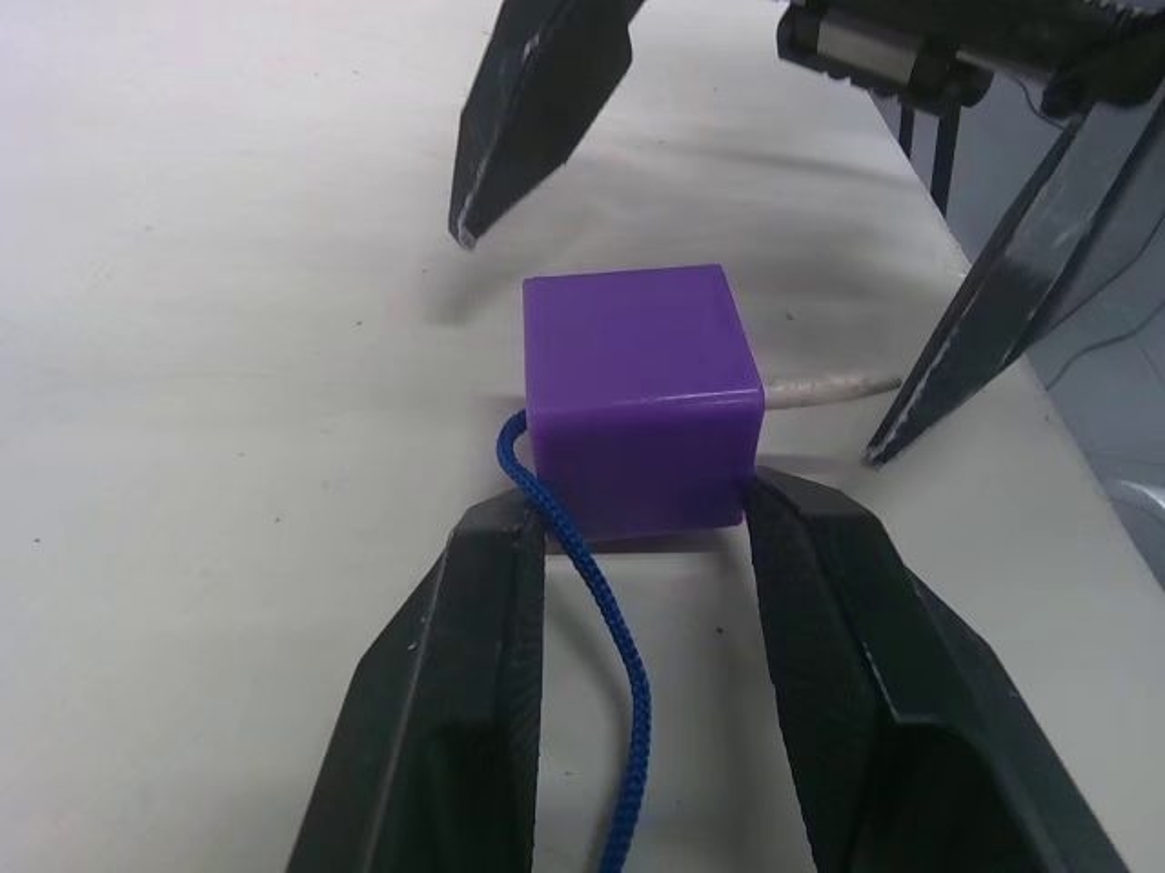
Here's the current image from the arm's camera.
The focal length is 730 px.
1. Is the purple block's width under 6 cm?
yes
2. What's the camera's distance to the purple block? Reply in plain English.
The depth of the purple block is 9.0 cm.
